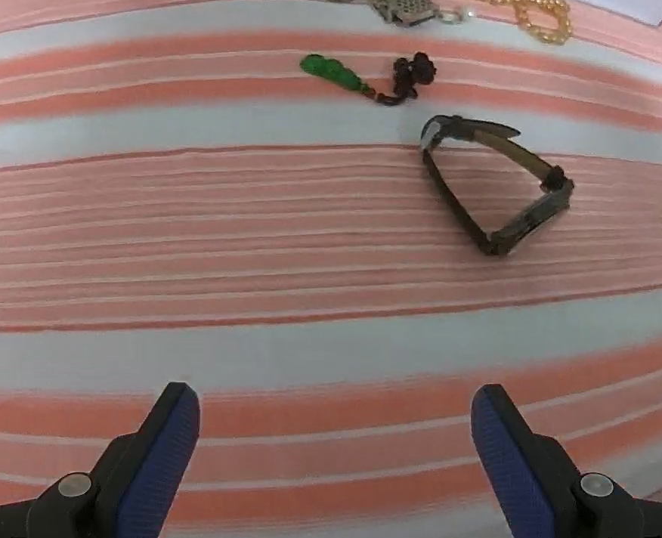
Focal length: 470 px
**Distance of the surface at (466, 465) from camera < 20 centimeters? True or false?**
true

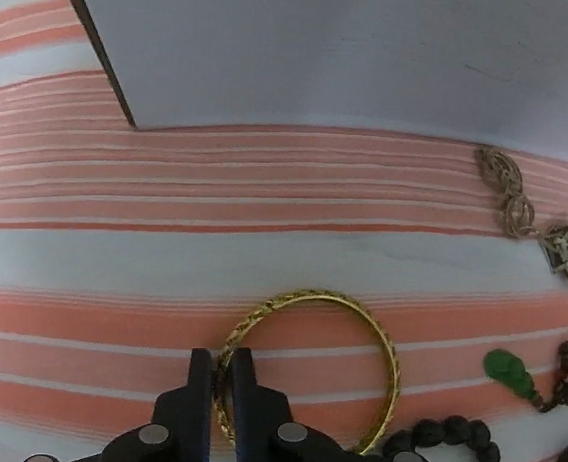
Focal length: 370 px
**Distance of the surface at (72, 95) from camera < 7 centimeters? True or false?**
false

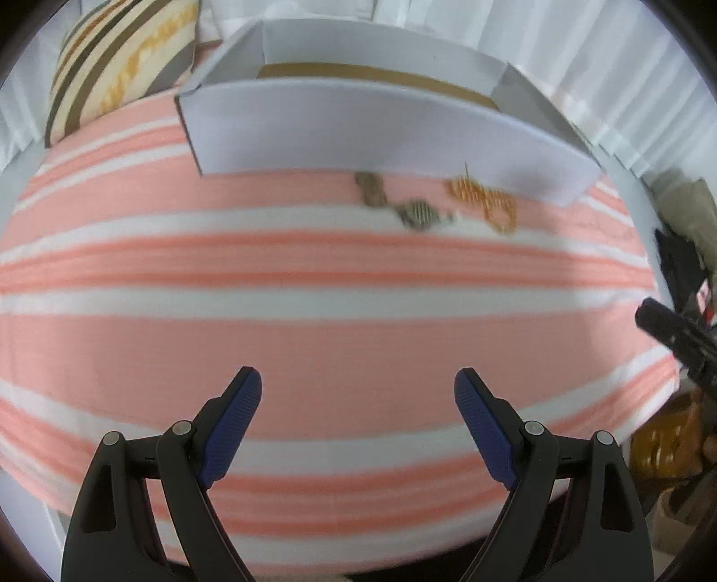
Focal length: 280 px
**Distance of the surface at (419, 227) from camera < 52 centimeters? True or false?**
true

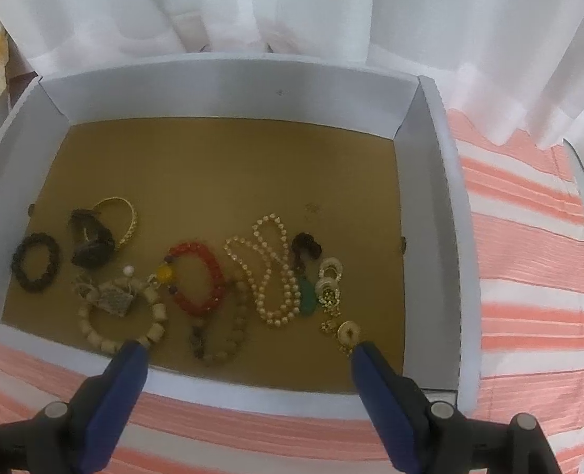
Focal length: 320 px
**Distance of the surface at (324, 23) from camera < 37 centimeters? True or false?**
true

